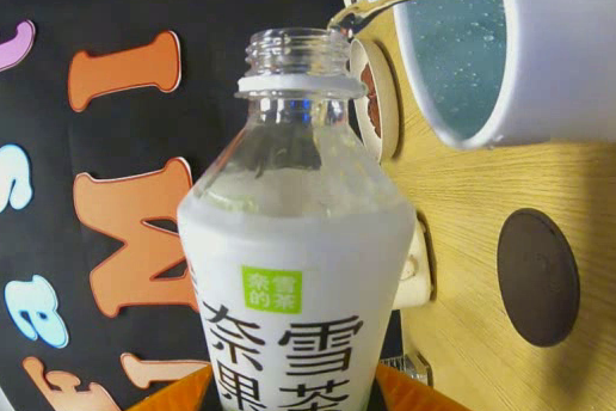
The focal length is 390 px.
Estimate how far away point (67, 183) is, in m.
0.778
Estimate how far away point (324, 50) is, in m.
0.087
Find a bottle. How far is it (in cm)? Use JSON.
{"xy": [296, 219], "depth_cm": 7.8}
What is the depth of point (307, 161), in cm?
8.6
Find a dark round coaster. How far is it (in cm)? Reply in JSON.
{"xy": [535, 258], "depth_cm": 20.0}
